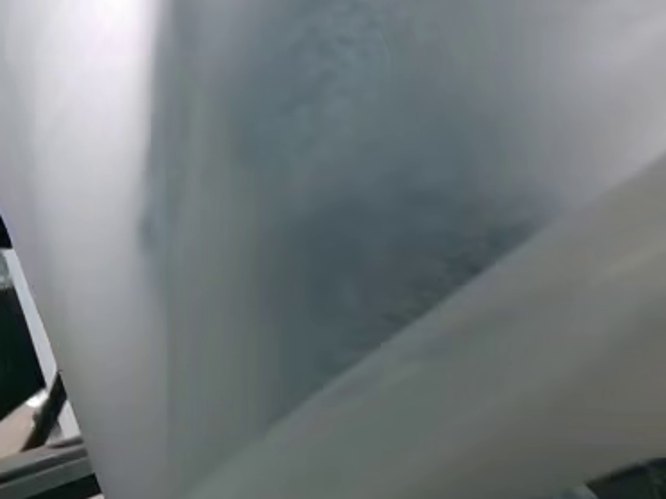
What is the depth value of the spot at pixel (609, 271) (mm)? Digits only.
65
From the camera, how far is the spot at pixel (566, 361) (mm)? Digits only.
63
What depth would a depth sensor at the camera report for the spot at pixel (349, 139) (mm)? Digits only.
78
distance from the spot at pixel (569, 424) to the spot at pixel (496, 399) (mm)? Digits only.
7
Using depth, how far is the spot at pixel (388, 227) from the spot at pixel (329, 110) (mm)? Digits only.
15
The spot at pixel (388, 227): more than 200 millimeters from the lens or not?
no
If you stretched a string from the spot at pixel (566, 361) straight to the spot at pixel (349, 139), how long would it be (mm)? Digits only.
33
